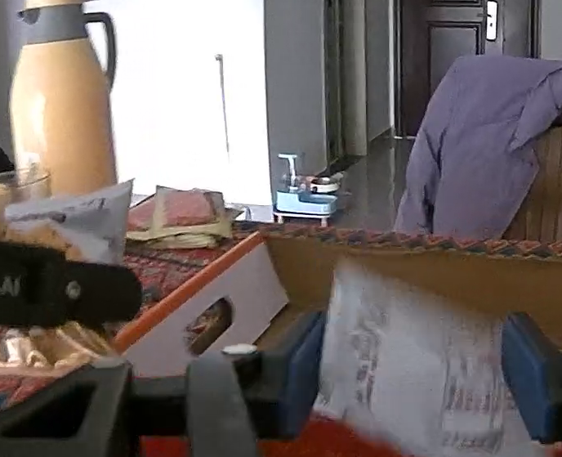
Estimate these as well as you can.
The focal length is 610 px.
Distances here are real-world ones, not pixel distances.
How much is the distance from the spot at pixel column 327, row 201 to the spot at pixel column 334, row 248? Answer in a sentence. I get 2.50 m.
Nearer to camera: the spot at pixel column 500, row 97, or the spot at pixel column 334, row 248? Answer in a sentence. I'd say the spot at pixel column 334, row 248.
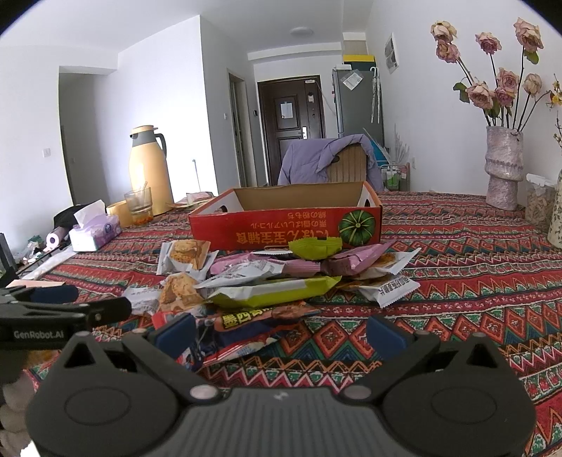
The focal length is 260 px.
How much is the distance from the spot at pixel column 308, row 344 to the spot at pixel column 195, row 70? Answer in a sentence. I get 3.23 m.
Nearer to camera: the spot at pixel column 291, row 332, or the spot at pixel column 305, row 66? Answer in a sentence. I'd say the spot at pixel column 291, row 332.
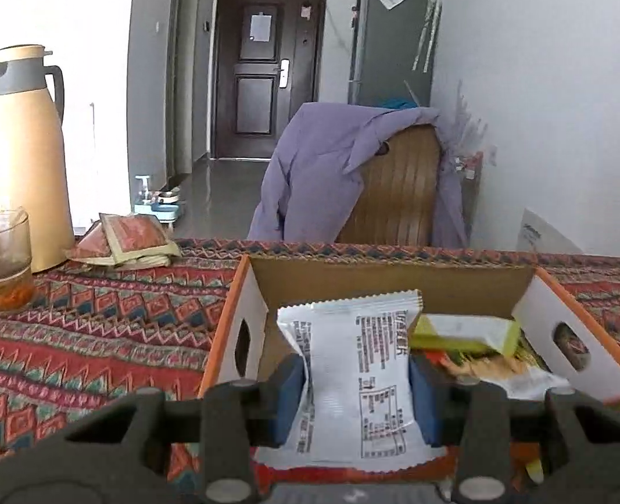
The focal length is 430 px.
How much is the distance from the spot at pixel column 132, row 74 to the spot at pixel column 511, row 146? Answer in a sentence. I get 2.26 m.
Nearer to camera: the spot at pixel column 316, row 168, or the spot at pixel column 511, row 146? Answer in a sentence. I'd say the spot at pixel column 316, row 168.
